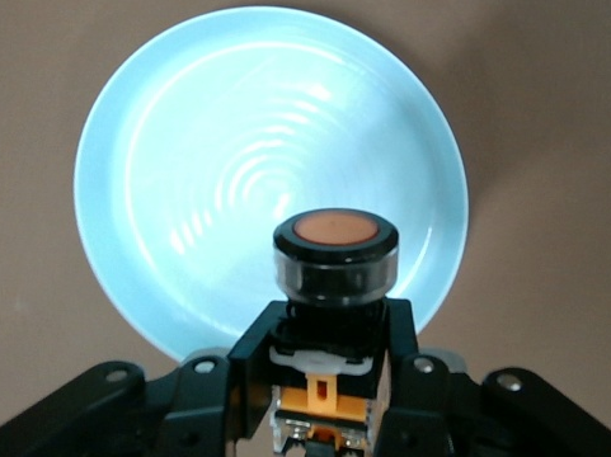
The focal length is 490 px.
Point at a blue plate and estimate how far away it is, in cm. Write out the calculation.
Location: (253, 117)
Endpoints: (76, 200), (459, 152)
Size in the image = √((459 − 76)² + (200 − 152)²) = 386 px
Actual size ≈ 18.2 cm
Depth = focal length × actual size / size in the image = 490 × 18.2 / 386 = 23.1 cm
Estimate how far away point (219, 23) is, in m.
0.217
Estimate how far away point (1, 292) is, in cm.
26.7
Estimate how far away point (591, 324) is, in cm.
25.4
